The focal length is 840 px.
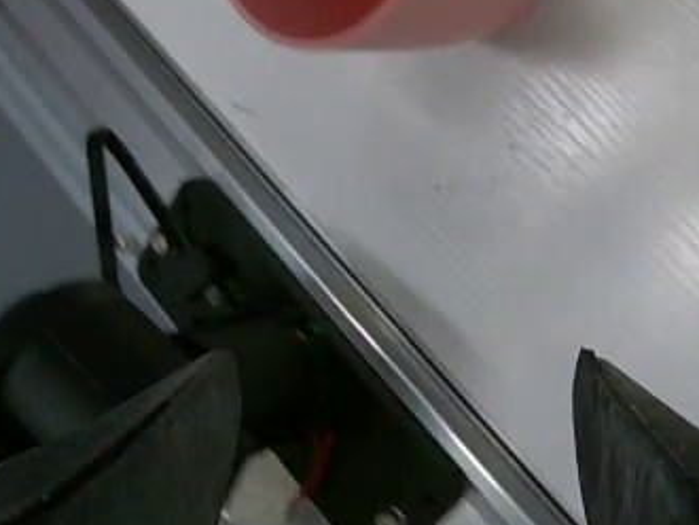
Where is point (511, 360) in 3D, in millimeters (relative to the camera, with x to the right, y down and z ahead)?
(65, 40, 329)

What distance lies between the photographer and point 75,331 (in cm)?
28.6

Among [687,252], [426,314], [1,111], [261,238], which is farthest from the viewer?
[1,111]

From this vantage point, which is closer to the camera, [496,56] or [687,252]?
[687,252]

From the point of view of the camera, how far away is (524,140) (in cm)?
31.2

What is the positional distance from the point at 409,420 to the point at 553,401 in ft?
0.217

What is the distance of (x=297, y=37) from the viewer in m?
0.242

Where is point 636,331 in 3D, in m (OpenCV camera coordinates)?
(0.105, 0.025, 0.297)

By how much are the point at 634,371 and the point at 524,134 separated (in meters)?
0.098

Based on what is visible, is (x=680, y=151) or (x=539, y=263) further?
(x=539, y=263)

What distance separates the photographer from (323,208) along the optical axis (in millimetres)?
375

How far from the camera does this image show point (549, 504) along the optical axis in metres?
0.329

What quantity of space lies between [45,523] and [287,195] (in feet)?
1.023

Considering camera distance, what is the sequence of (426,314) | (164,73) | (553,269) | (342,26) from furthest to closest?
1. (164,73)
2. (426,314)
3. (553,269)
4. (342,26)

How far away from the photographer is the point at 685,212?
280 mm

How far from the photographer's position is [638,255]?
0.293 metres

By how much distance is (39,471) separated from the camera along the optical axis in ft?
0.311

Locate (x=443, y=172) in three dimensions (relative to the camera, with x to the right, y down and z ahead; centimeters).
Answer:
(3.9, -3.6, 33.6)

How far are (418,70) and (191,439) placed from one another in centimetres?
24.1

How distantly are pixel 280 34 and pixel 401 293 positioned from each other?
0.144 metres

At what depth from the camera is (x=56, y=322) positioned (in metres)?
0.287

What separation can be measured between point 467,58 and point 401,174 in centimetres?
5.6
